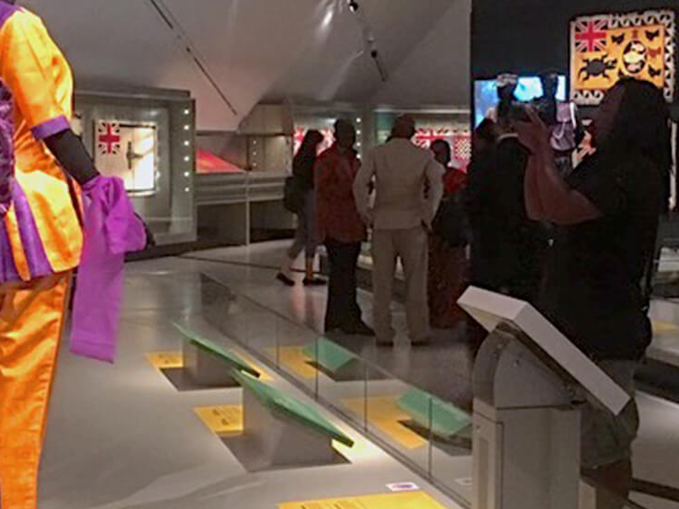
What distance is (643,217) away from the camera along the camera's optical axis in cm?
293

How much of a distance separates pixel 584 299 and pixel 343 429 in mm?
1927

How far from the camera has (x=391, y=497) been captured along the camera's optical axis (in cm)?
387

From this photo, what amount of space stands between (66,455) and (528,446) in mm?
2196

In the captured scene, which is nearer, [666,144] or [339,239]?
[666,144]

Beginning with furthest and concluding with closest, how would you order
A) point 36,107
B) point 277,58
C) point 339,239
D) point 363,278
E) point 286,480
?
1. point 277,58
2. point 363,278
3. point 339,239
4. point 286,480
5. point 36,107

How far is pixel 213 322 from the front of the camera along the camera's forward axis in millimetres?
7462

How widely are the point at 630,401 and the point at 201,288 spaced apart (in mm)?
6189

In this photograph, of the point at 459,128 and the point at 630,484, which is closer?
the point at 630,484

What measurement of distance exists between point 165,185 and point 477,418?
30.0 feet

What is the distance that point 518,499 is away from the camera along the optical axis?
2.90 meters

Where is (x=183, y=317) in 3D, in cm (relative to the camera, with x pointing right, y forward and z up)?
(-95, 782, -39)

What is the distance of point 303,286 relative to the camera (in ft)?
32.9

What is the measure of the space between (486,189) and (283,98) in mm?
7614

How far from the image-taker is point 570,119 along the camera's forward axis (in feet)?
14.1

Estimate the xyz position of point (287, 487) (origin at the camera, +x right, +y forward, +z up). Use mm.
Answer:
(-161, 4052, -752)

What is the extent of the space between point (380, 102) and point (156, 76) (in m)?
4.25

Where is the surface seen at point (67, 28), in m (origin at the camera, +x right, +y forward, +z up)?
(-1.97, 9.31, 1.66)

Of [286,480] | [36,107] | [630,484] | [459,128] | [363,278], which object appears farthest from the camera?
[459,128]

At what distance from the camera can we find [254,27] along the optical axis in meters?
11.3

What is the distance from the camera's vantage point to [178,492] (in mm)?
4032

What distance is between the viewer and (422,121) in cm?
1449

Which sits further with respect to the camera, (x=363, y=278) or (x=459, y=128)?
(x=459, y=128)
